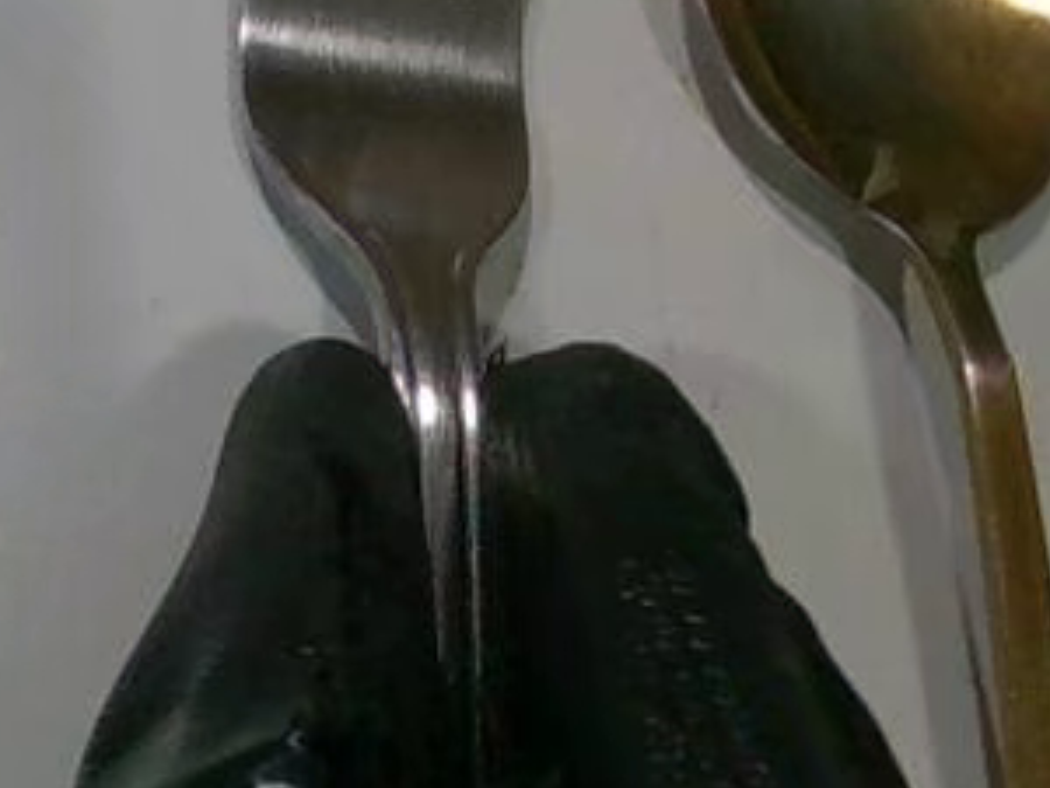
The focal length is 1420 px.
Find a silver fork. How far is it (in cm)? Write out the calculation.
Position in the image: (379, 36)
Edges: (251, 135), (527, 149)
Span in the image = √((527 − 251)² + (149 − 135)²) = 276 px
Actual span ≈ 2.1 cm
Depth = focal length × actual span ÷ span in the image = 1420 × 2.1 ÷ 276 = 10.8 cm
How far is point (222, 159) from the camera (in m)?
0.110
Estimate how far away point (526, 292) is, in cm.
11.4
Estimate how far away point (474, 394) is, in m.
0.097
